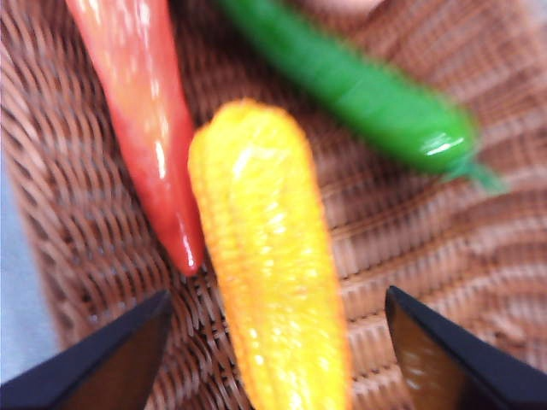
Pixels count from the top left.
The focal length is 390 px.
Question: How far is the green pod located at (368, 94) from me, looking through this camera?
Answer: ~16.6 cm.

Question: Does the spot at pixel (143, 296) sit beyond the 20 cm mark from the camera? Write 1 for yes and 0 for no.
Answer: 0

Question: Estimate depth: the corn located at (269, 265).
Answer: ~13.8 cm.

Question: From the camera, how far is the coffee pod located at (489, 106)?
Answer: No coffee pod visible.

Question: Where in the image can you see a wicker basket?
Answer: (410, 255)

